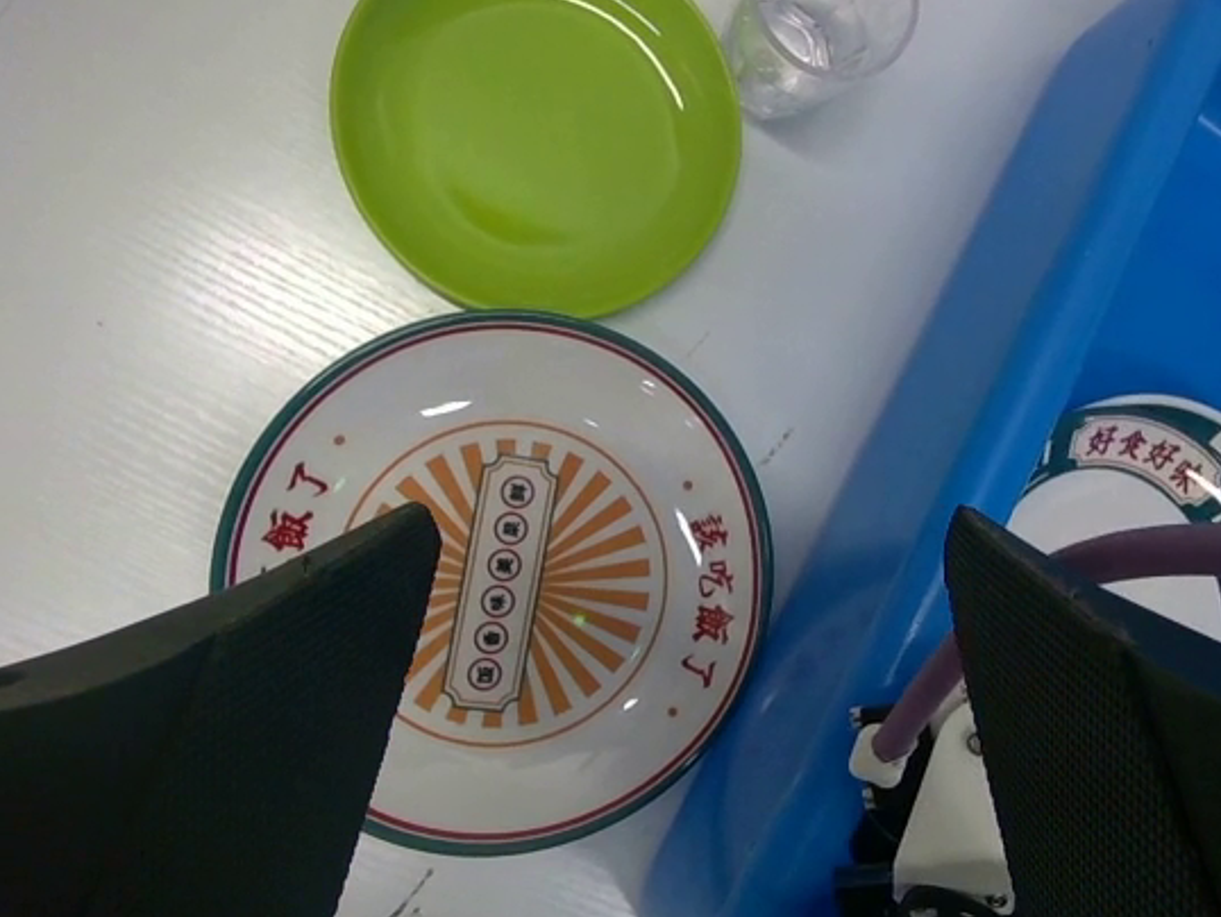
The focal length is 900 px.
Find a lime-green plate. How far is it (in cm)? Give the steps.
Position in the image: (534, 107)
Endpoints: (331, 95), (739, 134)
Size in pixels = √((739 − 331)² + (134 − 95)²) = 410 px
True size ≈ 15.2 cm
Distance = focal length × true size ÷ size in pixels = 900 × 15.2 ÷ 410 = 33.4 cm
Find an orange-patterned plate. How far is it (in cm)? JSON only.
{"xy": [495, 573], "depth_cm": 34.1}
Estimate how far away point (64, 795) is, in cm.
6.5
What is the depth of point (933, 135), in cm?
39.6
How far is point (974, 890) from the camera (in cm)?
19.6
